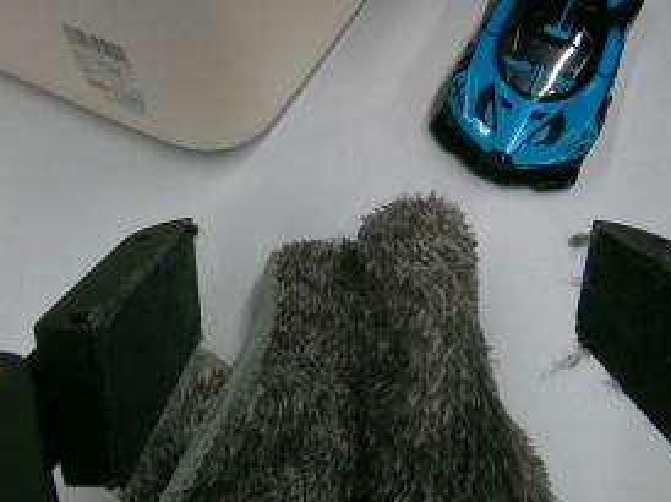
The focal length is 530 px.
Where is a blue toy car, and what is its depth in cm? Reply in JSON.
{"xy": [520, 113], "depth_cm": 22.6}
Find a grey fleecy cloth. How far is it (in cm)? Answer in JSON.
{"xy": [356, 419], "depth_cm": 14.8}
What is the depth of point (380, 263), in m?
0.155
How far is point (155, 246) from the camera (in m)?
0.089
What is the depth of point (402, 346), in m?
0.139
